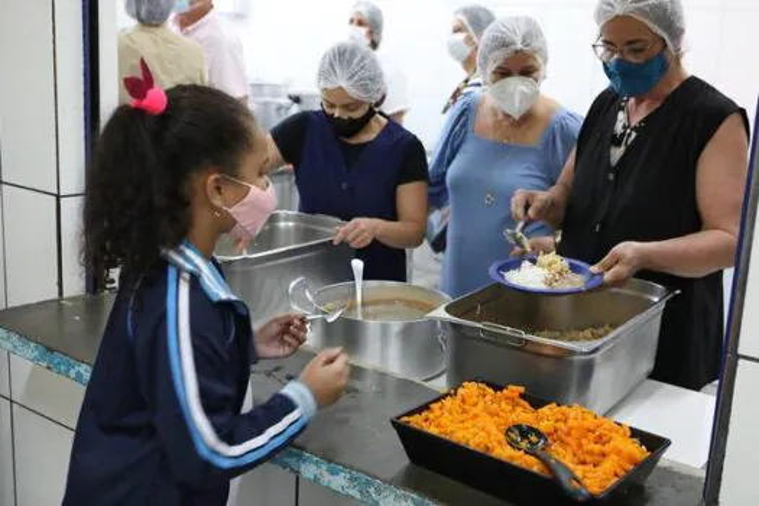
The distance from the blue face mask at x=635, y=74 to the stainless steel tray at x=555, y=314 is 2.0 feet.
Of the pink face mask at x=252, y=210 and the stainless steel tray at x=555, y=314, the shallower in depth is the pink face mask.
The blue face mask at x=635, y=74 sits 9.2 feet from the camera.
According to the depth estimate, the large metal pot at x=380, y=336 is 8.1 feet from the camera.
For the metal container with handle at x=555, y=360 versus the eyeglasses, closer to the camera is the metal container with handle.
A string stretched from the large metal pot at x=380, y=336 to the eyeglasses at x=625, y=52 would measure 3.0 feet.
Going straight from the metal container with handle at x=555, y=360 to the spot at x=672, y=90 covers 2.9 feet.
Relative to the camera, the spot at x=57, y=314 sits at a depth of 8.8 feet.
